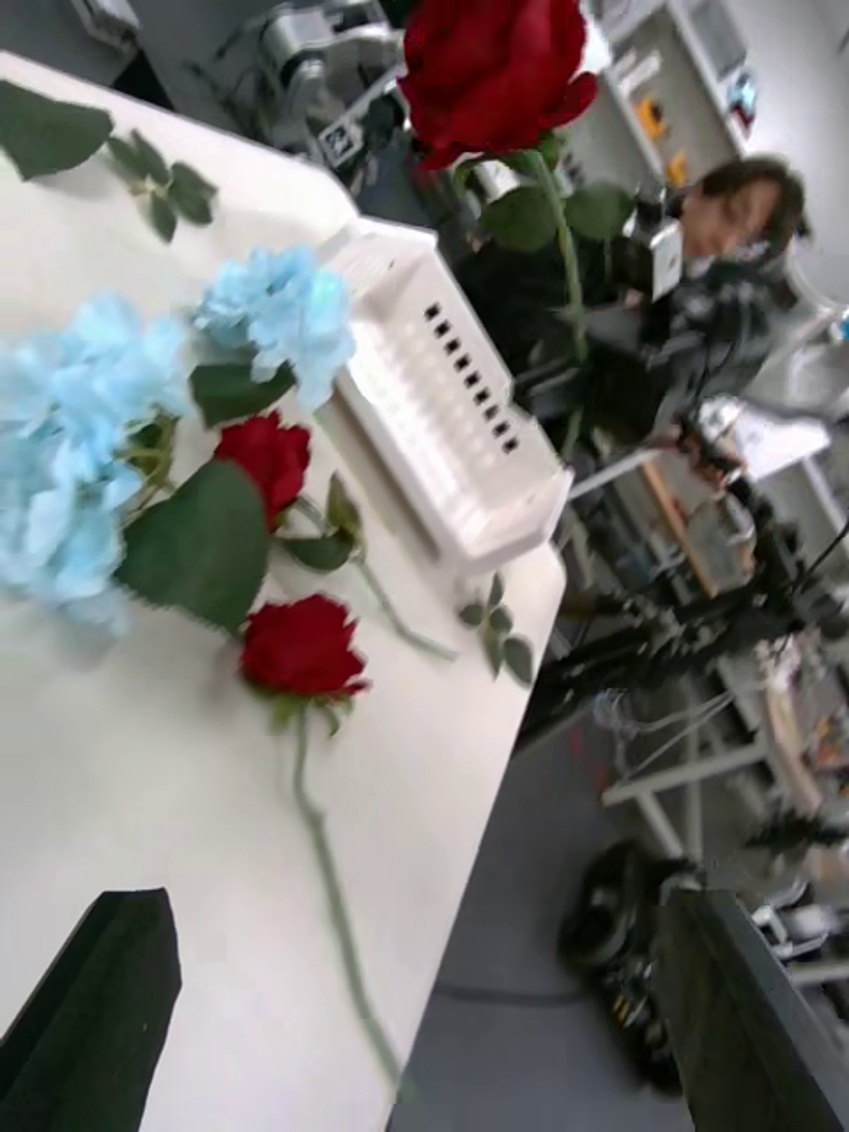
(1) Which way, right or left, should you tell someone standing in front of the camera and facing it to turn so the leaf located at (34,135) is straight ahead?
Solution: right
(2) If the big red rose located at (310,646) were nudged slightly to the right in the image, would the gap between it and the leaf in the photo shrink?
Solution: no
